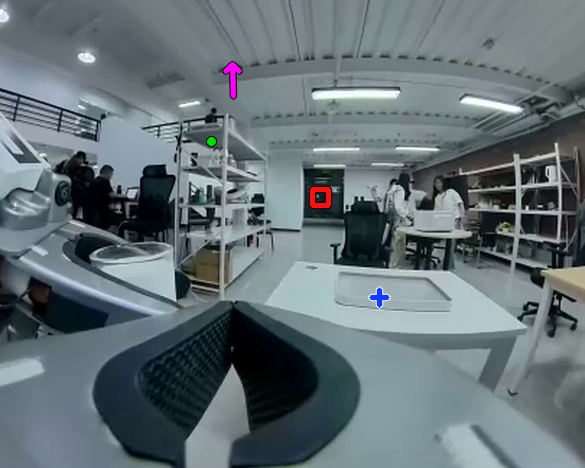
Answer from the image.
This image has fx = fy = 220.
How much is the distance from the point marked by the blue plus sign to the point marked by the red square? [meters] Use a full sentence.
The Euclidean distance from the point marked by the blue plus sign to the point marked by the red square measures 4.94 m.

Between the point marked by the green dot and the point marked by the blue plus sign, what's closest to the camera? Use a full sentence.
Comparing how far the point marked by the green dot and the point marked by the blue plus sign are from the camera, the nearer is the point marked by the blue plus sign.

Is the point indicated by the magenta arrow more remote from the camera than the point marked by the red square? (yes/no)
No.

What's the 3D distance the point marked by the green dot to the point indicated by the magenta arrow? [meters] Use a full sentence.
distance from the point marked by the green dot to the point indicated by the magenta arrow is roughly 1.02 m

